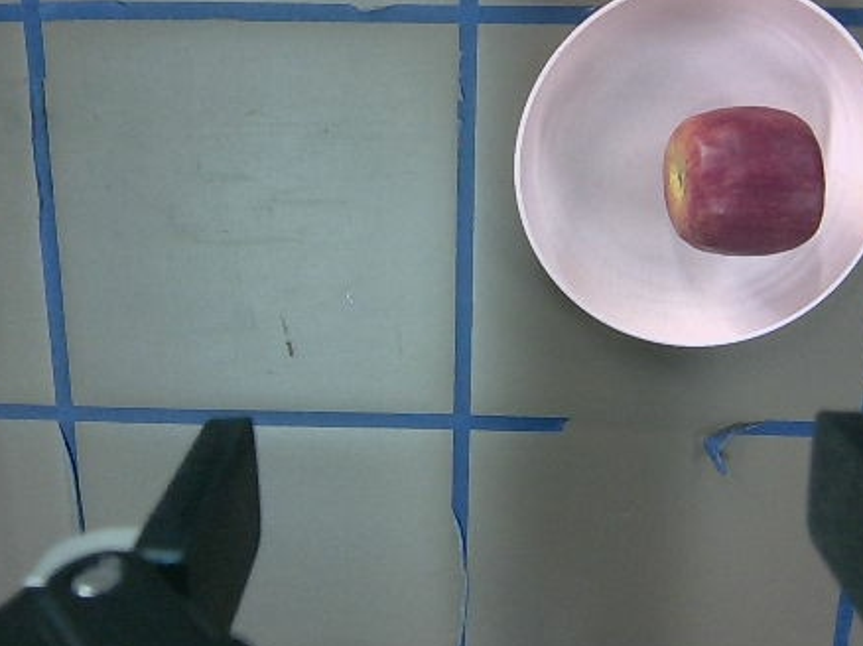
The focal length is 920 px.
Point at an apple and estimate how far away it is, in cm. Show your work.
Position in the image: (745, 172)
Opposite edges: (664, 181), (824, 181)
Span in pixels = 824 − 664 = 160 px
True span ≈ 7.6 cm
Distance from the camera = focal length × true span ÷ span in pixels = 920 × 7.6 ÷ 160 = 43.7 cm
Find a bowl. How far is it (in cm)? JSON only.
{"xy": [678, 48], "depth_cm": 48.8}
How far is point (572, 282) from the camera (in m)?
0.498
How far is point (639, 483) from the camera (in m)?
0.550
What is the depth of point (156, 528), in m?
0.111
